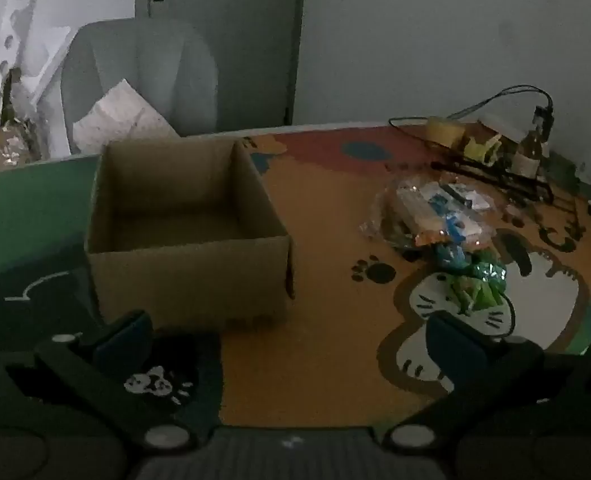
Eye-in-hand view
Weighing the point at 372,305 against the point at 221,205 for camera distance, the nearer is the point at 372,305.
Weighing the empty cardboard box at 181,231 against the point at 416,60 for camera distance, the nearer is the empty cardboard box at 181,231.
Weighing the point at 345,145 against the point at 181,227 for camera distance, the nearer is the point at 181,227.
Weighing the point at 537,271 against the point at 16,114 for camera distance, the nearer is the point at 537,271.
The empty cardboard box at 181,231 and the point at 181,227 are 0.3 inches apart.
